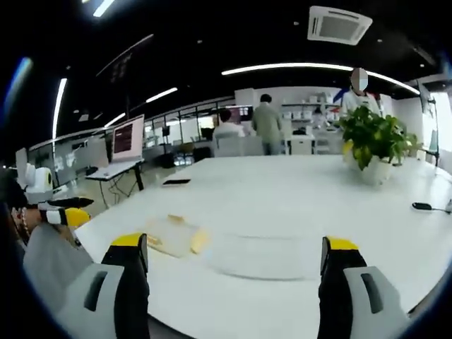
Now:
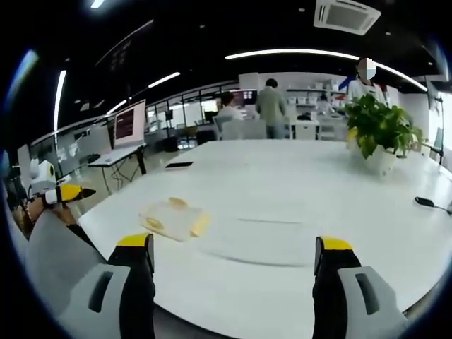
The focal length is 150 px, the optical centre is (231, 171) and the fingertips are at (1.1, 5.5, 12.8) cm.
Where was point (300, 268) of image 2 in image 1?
[302, 282]
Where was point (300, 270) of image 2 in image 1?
[302, 283]
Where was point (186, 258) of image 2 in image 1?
[186, 274]
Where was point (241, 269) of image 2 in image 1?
[242, 284]
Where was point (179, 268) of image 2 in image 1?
[179, 283]
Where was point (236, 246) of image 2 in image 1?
[236, 262]
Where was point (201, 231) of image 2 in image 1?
[200, 247]
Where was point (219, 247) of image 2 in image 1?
[220, 263]
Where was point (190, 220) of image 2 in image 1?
[188, 236]
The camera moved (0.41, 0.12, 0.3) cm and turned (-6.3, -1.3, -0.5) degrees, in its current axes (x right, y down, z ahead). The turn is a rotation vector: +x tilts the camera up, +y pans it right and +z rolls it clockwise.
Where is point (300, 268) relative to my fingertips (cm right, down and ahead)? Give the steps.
Same point in image 1: (302, 282)
Lens distortion: too large to triangulate
Estimated depth: about 18.2 cm
Right of the camera: about 11.0 cm
Down from the camera: about 15.4 cm
From the fingertips = (right, down, depth) - fingertips = (11.0, 15.4, 18.2) - (1.1, 5.5, 12.8) = (9.9, 9.9, 5.4) cm
Would the fingertips close on that exact spot? no
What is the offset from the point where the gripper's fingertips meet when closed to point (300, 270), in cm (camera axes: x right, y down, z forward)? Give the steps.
Same point in image 1: (302, 283)
Lens distortion: too large to triangulate
Estimated depth: about 18.0 cm
Right of the camera: about 10.9 cm
Down from the camera: about 15.6 cm
From the fingertips = (right, down, depth) - fingertips = (10.9, 15.6, 18.0) - (1.1, 5.5, 12.8) = (9.8, 10.1, 5.2) cm
Would the fingertips close on that exact spot? no
